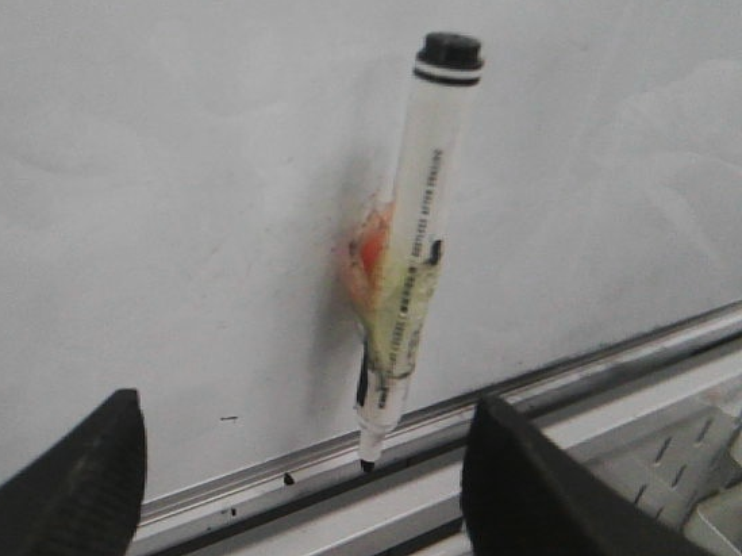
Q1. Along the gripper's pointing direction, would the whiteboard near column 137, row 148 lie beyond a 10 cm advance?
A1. No.

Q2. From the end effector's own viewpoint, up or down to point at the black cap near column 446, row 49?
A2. Up.

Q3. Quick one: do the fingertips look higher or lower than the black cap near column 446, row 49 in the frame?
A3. Lower.

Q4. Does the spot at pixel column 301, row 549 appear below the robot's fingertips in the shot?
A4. Yes.

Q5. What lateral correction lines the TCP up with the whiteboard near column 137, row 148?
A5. 3.7 cm left.

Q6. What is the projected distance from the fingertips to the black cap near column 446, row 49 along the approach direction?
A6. Around 5.4 cm.

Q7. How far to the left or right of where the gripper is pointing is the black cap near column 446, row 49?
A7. 3.1 cm right.

